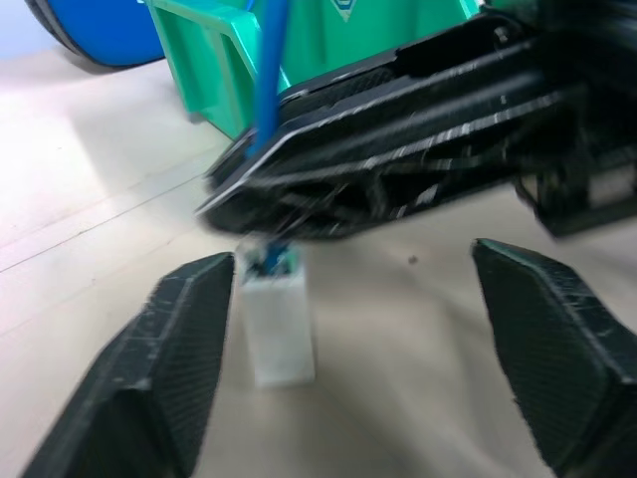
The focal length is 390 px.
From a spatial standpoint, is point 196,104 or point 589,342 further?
point 196,104

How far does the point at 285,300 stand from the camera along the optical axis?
0.333 feet

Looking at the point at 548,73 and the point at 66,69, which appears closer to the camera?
the point at 548,73

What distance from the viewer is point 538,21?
70 mm

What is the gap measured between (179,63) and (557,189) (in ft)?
0.767

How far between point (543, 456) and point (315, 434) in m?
0.053

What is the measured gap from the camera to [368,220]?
0.271 ft

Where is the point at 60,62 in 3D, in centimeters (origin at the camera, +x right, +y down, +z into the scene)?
(-27.8, -19.2, 41.7)

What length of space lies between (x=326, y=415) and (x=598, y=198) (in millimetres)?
81

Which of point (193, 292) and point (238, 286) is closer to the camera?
point (193, 292)

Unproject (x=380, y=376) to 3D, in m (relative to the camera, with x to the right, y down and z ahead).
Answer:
(0.017, 0.039, 0.111)

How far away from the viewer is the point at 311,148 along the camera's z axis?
0.077 metres

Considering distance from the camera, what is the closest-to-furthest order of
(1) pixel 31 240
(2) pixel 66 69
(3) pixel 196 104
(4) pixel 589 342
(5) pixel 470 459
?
(4) pixel 589 342 < (5) pixel 470 459 < (1) pixel 31 240 < (3) pixel 196 104 < (2) pixel 66 69

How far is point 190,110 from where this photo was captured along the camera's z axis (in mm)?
259

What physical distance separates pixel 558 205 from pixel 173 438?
83mm

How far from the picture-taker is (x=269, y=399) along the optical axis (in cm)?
10.9

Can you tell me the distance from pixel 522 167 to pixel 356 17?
0.697 feet

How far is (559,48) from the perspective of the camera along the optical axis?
6.7 cm

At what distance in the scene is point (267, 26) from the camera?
2.96 inches

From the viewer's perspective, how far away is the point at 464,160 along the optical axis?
7.4 cm

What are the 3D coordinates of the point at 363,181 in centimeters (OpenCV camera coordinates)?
(0.9, -1.1, 7.5)

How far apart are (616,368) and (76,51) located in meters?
0.423

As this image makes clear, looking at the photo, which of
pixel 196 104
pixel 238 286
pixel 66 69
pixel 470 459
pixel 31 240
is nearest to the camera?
pixel 470 459
